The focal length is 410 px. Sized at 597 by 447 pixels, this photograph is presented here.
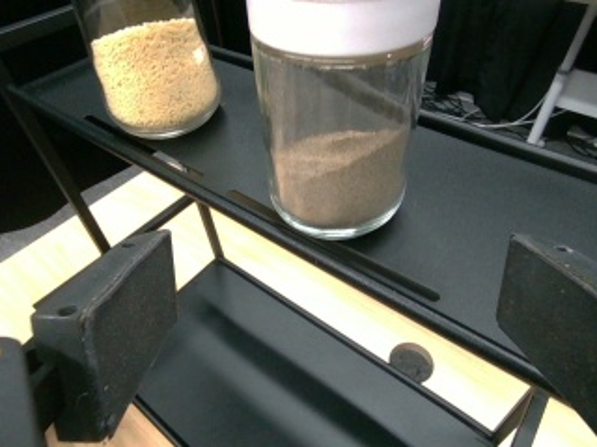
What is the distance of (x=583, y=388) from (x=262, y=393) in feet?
1.23

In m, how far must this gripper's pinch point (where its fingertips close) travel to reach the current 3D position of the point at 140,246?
0.05

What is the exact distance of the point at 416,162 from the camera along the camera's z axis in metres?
0.20

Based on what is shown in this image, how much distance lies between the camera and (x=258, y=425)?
387 mm

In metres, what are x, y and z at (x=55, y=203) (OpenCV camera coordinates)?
(-0.799, -0.064, 1.333)

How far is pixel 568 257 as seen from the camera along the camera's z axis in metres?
0.08

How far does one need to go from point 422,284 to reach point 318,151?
2.42 inches

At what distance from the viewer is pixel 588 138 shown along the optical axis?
1.82 metres

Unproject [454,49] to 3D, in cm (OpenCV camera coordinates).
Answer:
(76.2, -85.3, 196.7)

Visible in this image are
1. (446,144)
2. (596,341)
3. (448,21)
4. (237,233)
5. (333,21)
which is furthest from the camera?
(448,21)

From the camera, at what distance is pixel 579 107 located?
1.57 metres

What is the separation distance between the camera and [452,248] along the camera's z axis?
158mm

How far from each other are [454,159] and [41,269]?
547 mm

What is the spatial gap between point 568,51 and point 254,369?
175.6 cm

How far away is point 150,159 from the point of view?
202 millimetres

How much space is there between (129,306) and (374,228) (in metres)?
0.10

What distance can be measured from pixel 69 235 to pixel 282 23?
0.58 meters

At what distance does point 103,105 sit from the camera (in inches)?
9.99

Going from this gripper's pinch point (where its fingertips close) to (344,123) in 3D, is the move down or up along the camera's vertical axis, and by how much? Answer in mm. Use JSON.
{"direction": "up", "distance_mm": 37}

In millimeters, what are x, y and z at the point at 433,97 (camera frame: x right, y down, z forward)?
(720, -670, 2147)

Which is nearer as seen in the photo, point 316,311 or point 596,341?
point 596,341

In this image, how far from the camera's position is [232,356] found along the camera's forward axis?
436 mm

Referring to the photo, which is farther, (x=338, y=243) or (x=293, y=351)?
(x=293, y=351)

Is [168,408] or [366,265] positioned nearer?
[366,265]

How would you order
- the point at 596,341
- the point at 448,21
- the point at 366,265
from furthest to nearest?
the point at 448,21, the point at 366,265, the point at 596,341

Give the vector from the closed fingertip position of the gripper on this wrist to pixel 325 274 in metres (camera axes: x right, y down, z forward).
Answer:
(0.025, 0.059, 0.409)

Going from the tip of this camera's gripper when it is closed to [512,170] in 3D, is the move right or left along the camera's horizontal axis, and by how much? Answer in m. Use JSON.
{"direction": "right", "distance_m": 0.091}
